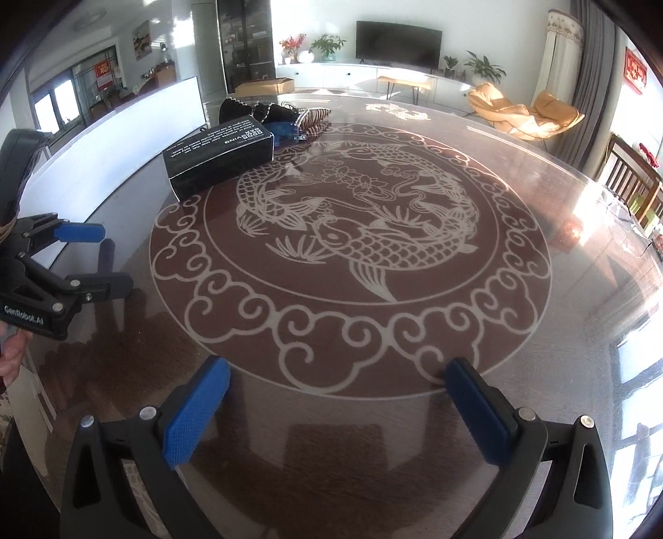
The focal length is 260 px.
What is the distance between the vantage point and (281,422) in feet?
0.323

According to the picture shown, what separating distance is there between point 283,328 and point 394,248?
8.5cm

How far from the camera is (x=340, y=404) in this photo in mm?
104

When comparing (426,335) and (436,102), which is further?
(436,102)

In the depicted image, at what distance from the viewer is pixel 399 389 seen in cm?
10.7

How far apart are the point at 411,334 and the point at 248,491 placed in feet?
0.358

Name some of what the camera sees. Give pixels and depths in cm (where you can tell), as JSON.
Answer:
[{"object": "big sorting box", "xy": [124, 137]}, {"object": "glossy brown table", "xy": [373, 232], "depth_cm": 16.6}]

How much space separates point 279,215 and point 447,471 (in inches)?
7.35

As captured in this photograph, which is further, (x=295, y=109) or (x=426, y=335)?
(x=295, y=109)

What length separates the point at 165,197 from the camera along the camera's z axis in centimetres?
20.5

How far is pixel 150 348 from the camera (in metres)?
0.115

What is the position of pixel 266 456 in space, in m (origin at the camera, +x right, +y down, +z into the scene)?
(-0.030, 0.074, 0.089)

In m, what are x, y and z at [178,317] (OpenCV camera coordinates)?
(-0.092, 0.019, 0.128)

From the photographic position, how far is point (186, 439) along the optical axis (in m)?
0.063

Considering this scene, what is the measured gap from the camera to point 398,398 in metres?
0.105

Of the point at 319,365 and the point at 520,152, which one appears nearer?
the point at 319,365

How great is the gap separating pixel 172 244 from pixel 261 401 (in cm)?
13.6

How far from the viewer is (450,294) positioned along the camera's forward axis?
137 mm
